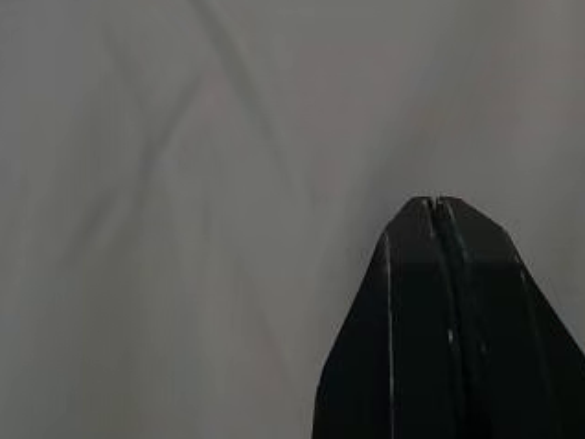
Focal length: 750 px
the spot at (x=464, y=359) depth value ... 72mm
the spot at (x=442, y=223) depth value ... 93mm
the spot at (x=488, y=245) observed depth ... 85mm
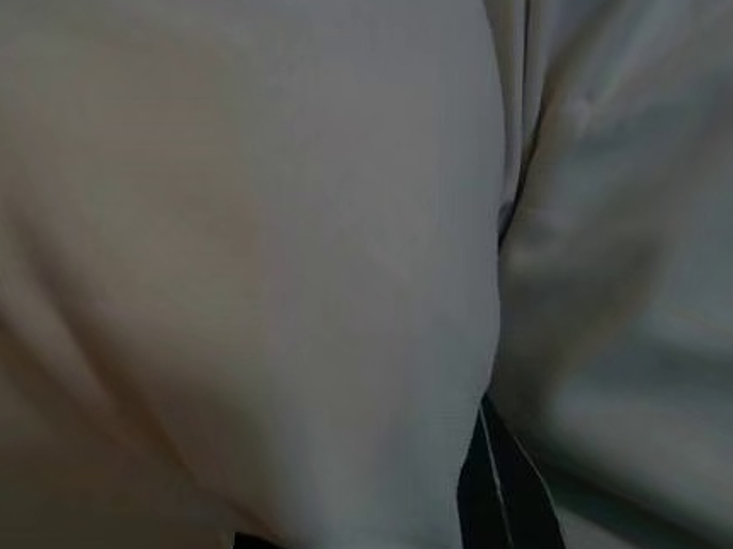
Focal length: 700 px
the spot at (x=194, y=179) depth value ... 61mm
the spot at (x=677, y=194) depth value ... 96mm
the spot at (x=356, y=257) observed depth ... 62mm
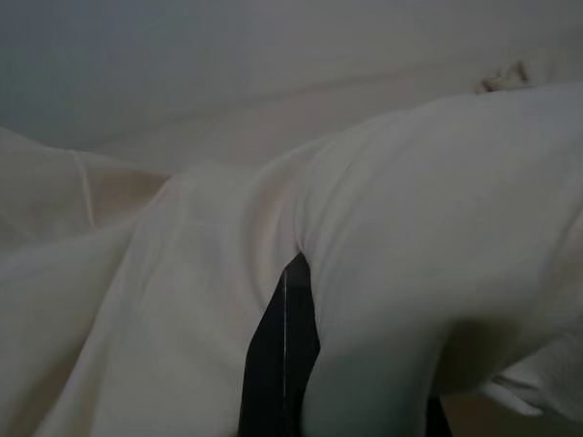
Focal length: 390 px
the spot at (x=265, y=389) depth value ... 66mm
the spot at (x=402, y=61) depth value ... 877mm
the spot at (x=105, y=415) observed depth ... 100mm
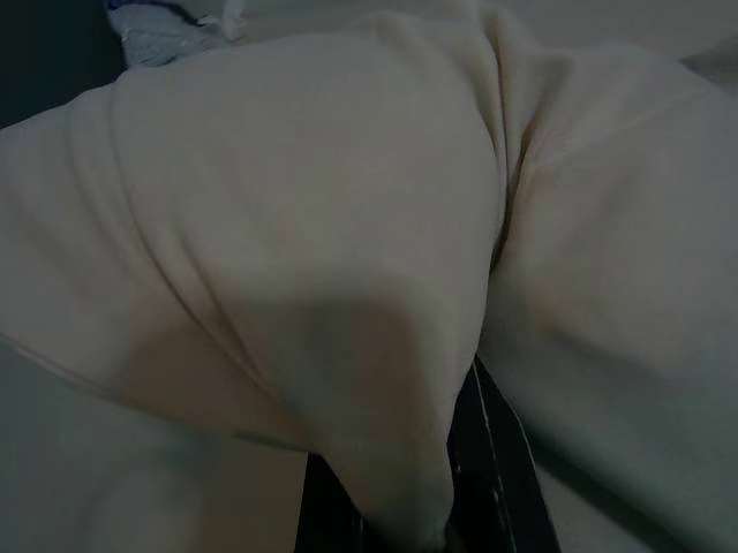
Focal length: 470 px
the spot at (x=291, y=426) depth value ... 68mm
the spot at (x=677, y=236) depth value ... 85mm
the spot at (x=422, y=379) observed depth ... 64mm
